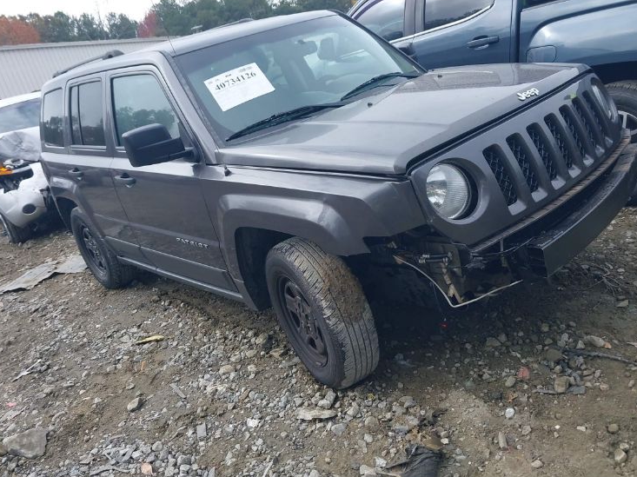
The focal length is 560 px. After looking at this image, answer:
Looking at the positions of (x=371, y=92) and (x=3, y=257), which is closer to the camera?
(x=371, y=92)

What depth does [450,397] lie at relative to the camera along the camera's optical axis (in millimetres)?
2680

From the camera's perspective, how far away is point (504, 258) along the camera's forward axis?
234cm

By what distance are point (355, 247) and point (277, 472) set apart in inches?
42.9

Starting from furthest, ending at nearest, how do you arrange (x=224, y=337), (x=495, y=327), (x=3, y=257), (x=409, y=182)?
(x=3, y=257), (x=224, y=337), (x=495, y=327), (x=409, y=182)

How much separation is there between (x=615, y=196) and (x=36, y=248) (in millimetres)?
6785

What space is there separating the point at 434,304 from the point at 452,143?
814 millimetres

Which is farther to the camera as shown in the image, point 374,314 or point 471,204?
point 374,314

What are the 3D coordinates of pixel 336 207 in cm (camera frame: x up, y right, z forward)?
(13, 7, 230)

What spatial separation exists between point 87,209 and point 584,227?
12.1 ft

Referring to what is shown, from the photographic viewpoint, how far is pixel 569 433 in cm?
230

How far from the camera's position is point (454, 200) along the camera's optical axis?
7.44ft

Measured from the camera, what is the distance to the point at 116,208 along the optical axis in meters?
4.07

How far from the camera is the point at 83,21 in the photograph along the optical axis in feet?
139

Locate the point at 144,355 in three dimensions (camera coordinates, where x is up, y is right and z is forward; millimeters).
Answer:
(-805, -1192, 3880)

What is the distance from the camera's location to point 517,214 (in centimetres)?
231

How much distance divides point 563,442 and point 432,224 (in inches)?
41.1

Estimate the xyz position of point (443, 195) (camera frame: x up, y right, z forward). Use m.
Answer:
(0.18, 0.51, 2.26)

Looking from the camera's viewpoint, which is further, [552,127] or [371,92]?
[371,92]

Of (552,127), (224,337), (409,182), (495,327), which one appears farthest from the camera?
(224,337)

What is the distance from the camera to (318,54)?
11.3ft

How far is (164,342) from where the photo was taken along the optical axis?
157 inches

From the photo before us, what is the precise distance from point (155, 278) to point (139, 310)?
0.66m
